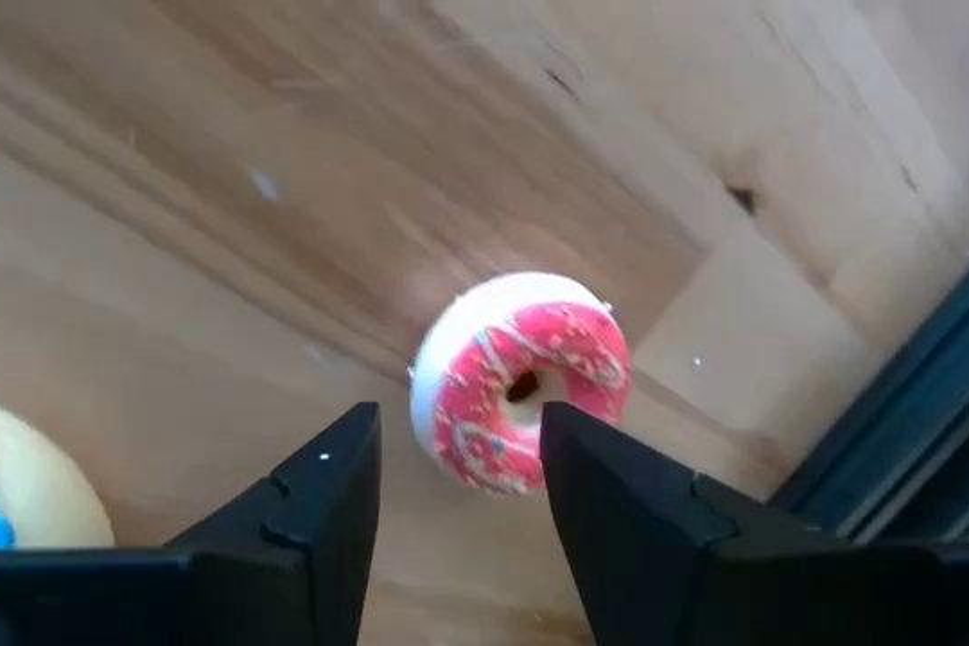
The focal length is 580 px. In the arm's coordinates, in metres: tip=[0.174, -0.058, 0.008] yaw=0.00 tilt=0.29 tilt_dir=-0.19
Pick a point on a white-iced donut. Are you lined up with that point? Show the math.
White-iced donut: at (449, 349)
Going straight down, the gripper lands at: (464, 409)
Gap right in the picture ~ -0.002 m
Gap up in the picture ~ 0.010 m
Picture right, in the arm's axes = (cos(yaw), sin(yaw)) = (cos(0.00), sin(0.00)) = (1.000, 0.000)
Picture up, in the arm's axes = (-sin(yaw), cos(yaw)) = (0.000, 1.000)
Move = gap right * picture right + gap up * picture up = -0.002 * (1.000, 0.000) + 0.010 * (0.000, 1.000) = (-0.002, 0.010) m
Goal = tip + move = (0.174, -0.058) + (-0.002, 0.010) = (0.172, -0.048) m
Length of the move = sqrt((-0.002)**2 + 0.010**2) = 0.010 m
Lined up (within 0.02 m)? 0.010 < 0.02, so yes
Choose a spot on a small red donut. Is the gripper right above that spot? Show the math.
Small red donut: at (523, 404)
Going straight down, the gripper lands at: (464, 409)
Gap right in the picture ~ 0.016 m
Gap up in the picture ~ -0.006 m
Picture right, in the arm's axes = (cos(yaw), sin(yaw)) = (cos(0.00), sin(0.00)) = (1.000, 0.000)
Picture up, in the arm's axes = (-sin(yaw), cos(yaw)) = (0.000, 1.000)
Move = gap right * picture right + gap up * picture up = 0.016 * (1.000, 0.000) + (-0.006) * (0.000, 1.000) = (0.016, -0.006) m
Goal = tip + move = (0.174, -0.058) + (0.016, -0.006) = (0.190, -0.064) m
Length of the move = sqrt(0.016**2 + (-0.006)**2) = 0.017 m
Lined up (within 0.02 m)? 0.017 < 0.02, so yes
